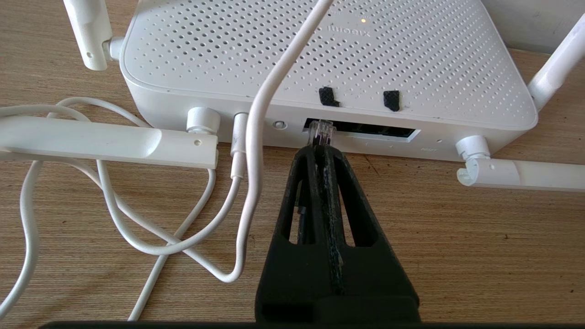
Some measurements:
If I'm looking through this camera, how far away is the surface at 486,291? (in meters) 0.130 meters
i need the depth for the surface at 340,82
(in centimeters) 12.7 centimeters
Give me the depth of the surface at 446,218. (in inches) 5.7 inches
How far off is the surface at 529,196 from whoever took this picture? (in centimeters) 15.7 centimeters
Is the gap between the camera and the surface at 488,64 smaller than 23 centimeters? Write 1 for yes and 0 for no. 1
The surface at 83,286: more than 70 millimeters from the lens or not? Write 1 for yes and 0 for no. 1
